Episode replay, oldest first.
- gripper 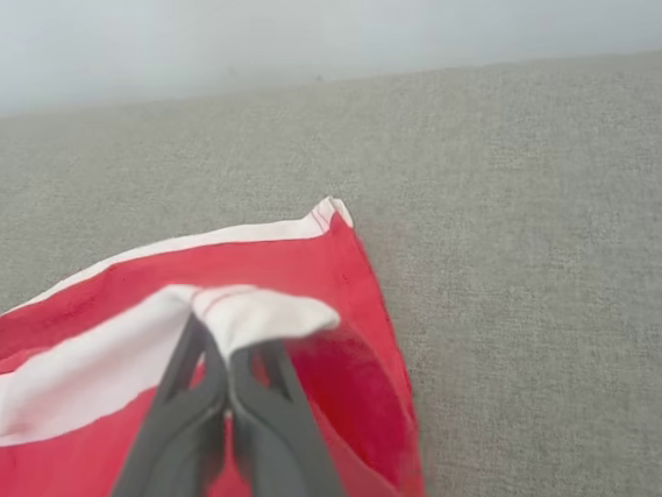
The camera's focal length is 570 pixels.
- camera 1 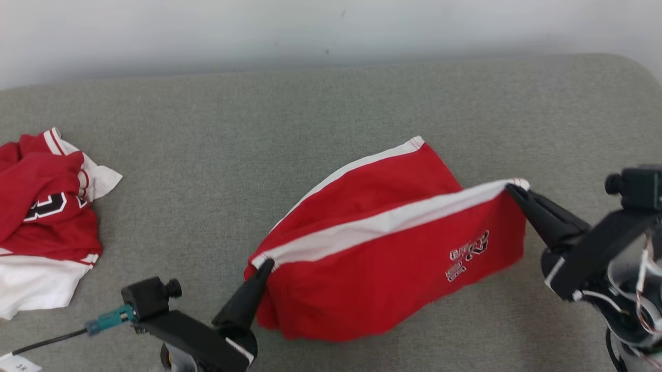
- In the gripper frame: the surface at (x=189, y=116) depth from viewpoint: 45.2 centimeters
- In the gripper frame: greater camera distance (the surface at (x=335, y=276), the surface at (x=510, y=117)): the surface at (x=510, y=117)
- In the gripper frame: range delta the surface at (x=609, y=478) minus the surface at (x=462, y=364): -3.9 centimeters
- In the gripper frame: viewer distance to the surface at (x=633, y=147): 31.5 centimeters
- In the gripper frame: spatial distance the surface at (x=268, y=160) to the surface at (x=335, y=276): 12.2 centimeters
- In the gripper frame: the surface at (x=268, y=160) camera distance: 37.5 centimeters
